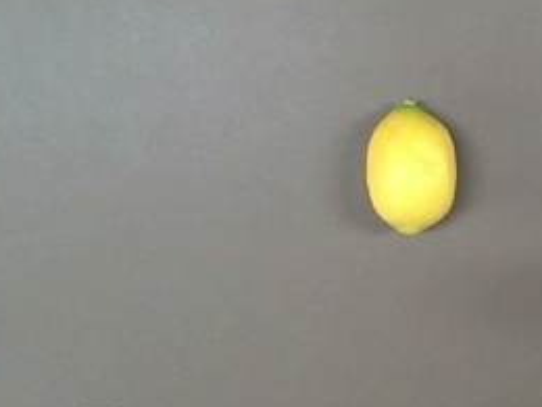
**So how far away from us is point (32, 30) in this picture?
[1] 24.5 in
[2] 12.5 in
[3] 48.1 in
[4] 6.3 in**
1

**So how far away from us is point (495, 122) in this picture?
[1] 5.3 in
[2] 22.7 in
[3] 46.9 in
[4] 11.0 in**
2

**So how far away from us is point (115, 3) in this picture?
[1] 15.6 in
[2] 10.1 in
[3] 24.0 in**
3

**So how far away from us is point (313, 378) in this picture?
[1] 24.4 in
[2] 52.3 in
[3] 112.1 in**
1

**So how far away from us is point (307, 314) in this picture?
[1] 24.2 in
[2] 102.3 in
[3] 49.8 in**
1

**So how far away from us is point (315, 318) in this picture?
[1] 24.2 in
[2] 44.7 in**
1

